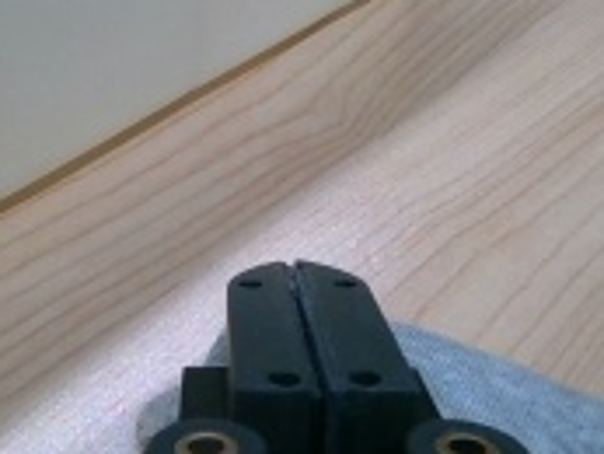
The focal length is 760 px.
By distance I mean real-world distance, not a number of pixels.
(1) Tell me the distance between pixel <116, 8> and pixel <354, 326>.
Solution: Approx. 8.6 centimeters.
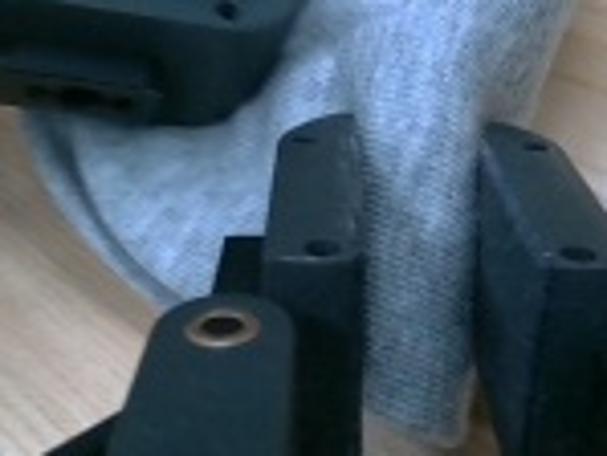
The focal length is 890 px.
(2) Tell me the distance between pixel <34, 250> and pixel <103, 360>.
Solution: Approx. 2.4 centimeters.
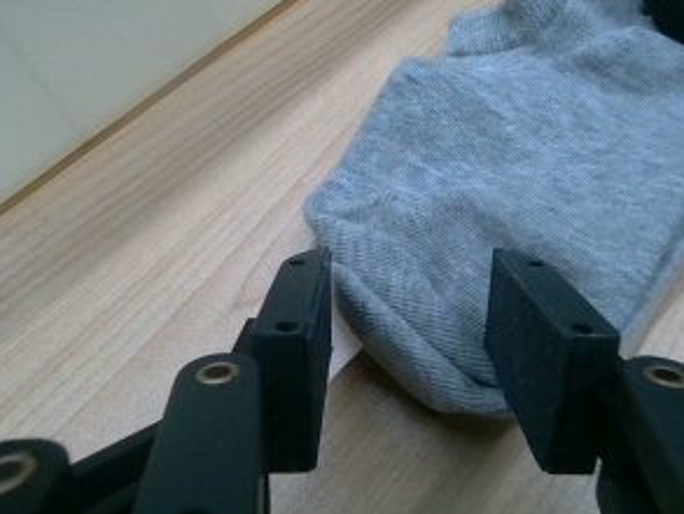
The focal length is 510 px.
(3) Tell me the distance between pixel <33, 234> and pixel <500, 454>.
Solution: Approx. 13.9 centimeters.
